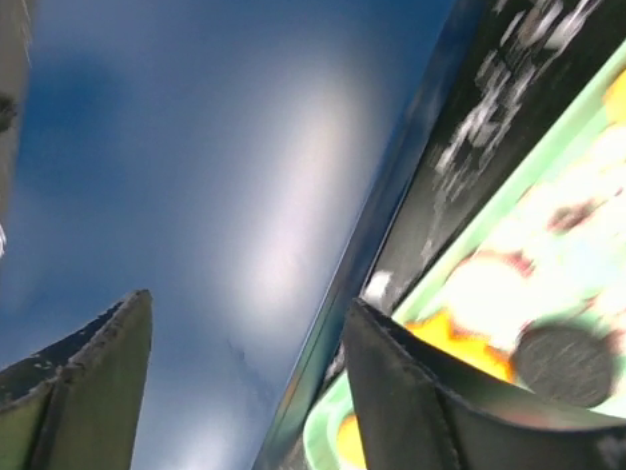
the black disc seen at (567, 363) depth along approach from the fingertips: 4 centimeters.
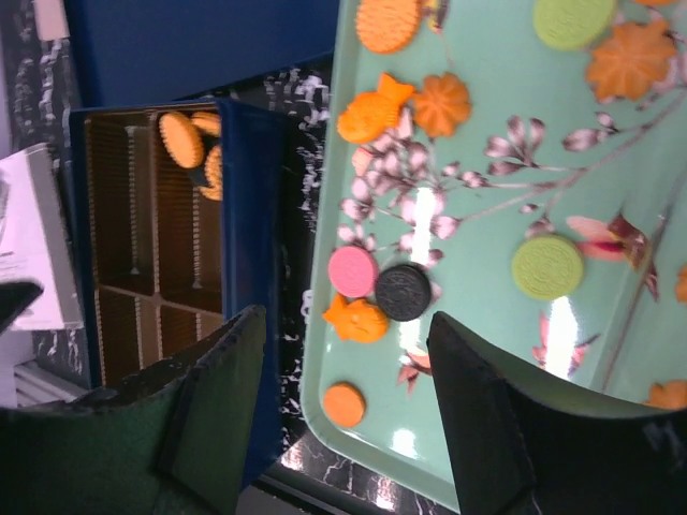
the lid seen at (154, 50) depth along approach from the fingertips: 38 centimeters.
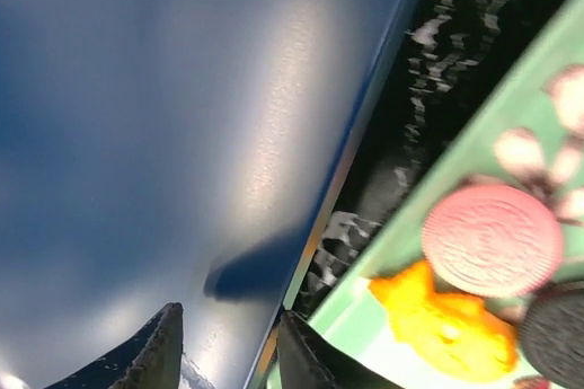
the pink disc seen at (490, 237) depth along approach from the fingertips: 3 centimeters.
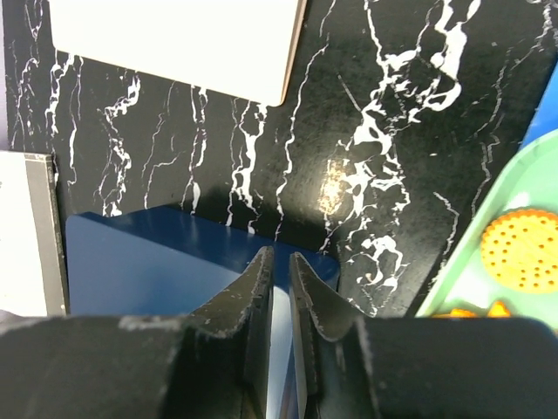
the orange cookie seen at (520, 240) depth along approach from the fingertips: 3 centimeters.
